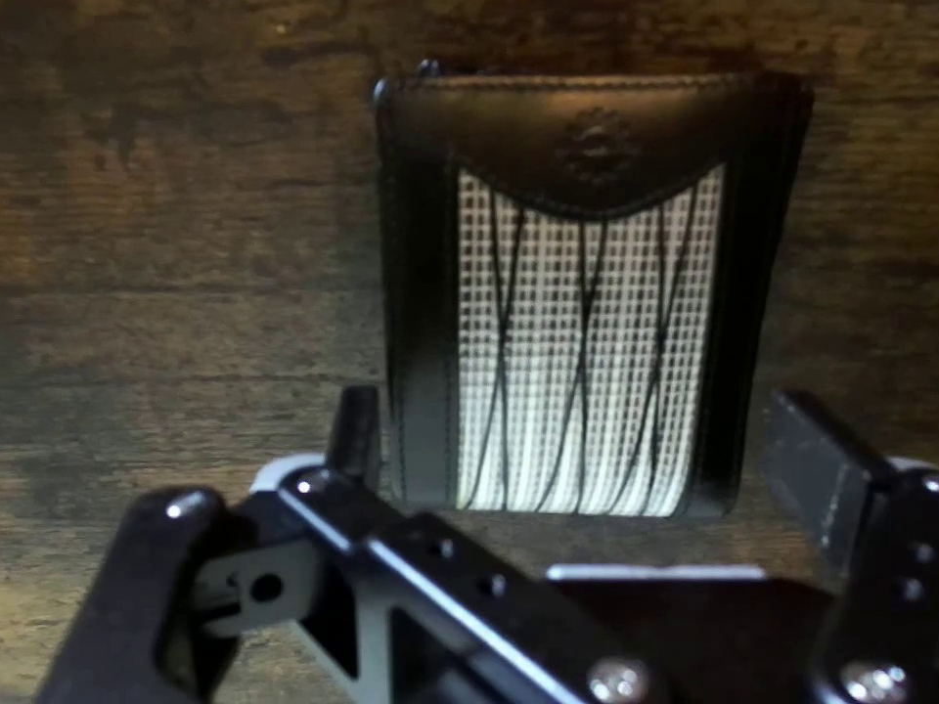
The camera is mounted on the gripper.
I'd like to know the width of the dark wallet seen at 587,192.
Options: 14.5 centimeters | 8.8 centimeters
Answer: 8.8 centimeters
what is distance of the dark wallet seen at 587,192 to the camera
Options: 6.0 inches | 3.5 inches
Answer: 6.0 inches
